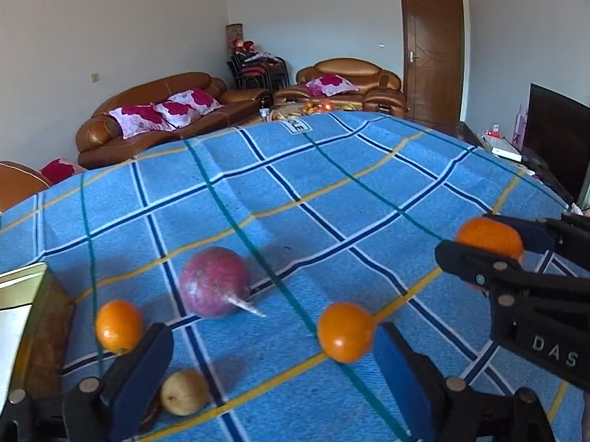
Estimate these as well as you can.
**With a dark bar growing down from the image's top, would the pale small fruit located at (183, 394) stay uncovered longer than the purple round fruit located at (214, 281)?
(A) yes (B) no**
(A)

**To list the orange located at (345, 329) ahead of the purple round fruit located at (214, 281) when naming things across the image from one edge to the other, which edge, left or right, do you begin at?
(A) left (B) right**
(B)

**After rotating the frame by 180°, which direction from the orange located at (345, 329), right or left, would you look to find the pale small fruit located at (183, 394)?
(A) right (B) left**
(A)

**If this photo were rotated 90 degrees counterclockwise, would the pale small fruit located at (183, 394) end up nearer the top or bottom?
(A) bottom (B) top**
(A)

